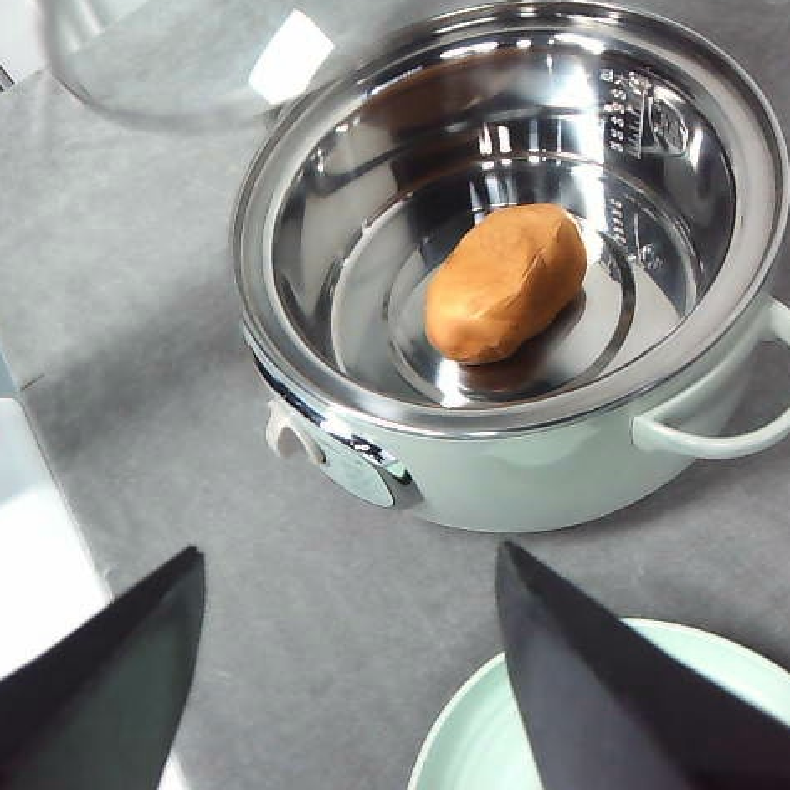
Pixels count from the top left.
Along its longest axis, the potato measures 8.7cm.
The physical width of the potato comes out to 5.8cm.
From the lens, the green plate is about 34.8cm away.
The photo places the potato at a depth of 34.7cm.
